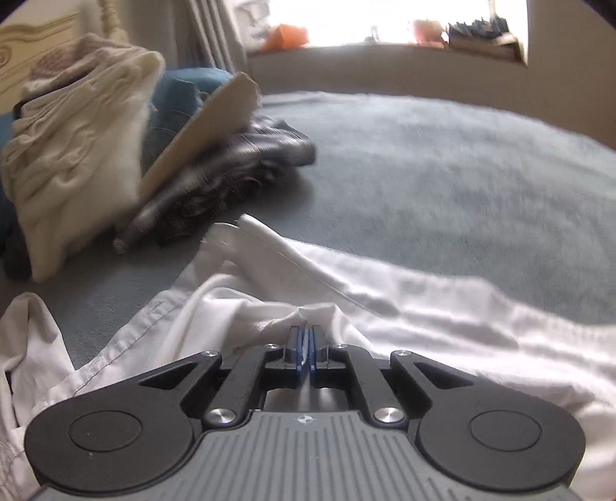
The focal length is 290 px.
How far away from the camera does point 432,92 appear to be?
1003mm

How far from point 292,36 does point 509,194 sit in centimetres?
147.6

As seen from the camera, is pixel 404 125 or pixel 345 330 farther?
pixel 404 125

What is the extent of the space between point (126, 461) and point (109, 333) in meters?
0.192

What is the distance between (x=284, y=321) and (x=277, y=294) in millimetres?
37

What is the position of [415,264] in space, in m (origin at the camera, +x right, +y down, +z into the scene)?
(0.076, 0.000, 0.193)

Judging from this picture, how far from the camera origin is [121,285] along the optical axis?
0.748 ft

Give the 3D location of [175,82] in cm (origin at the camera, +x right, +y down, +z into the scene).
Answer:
(-17.7, -24.5, 30.0)

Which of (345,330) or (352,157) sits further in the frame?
(352,157)

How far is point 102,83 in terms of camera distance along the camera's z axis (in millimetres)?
235

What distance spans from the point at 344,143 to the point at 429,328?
30.4 cm

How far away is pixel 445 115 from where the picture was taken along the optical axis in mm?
446

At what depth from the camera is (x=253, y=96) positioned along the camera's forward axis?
0.274m

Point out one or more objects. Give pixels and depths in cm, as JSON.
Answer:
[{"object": "grey-blue bed", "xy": [442, 173], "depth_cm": 28.3}]

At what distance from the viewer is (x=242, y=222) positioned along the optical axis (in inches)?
7.05

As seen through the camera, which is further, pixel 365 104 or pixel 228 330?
pixel 365 104

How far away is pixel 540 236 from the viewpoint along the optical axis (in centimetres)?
19.0

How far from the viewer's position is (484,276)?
0.173 metres
